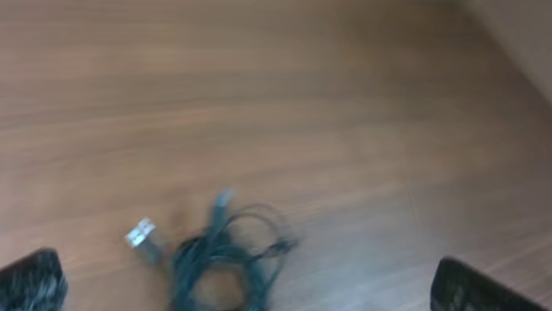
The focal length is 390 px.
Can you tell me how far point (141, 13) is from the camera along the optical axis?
472 mm

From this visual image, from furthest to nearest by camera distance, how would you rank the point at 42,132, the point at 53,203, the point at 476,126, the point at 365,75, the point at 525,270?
the point at 476,126, the point at 365,75, the point at 525,270, the point at 42,132, the point at 53,203

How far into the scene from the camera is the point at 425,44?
0.732 metres

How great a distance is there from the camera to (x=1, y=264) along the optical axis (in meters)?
0.281

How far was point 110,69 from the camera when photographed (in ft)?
1.342

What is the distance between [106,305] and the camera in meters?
0.297

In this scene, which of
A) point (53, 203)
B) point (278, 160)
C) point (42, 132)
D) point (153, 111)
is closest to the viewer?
point (53, 203)

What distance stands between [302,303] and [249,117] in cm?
21.0

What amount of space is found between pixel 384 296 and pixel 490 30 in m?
0.748

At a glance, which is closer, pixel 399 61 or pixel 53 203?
pixel 53 203

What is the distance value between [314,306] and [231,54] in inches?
12.48

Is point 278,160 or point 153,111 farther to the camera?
point 278,160

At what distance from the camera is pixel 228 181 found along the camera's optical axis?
0.401 metres

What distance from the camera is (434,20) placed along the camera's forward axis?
0.799 meters

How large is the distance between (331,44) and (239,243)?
0.368 meters

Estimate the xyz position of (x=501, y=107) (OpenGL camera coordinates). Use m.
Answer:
(0.408, 0.089, -0.722)

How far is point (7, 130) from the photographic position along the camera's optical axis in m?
0.330

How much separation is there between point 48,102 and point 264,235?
0.248m

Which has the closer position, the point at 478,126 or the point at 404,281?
the point at 404,281

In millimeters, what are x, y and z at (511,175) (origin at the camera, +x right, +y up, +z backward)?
(363, -30, -620)

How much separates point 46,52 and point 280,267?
327mm

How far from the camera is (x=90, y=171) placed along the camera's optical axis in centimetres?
34.4

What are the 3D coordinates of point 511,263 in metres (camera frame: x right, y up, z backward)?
(0.299, -0.137, -0.515)
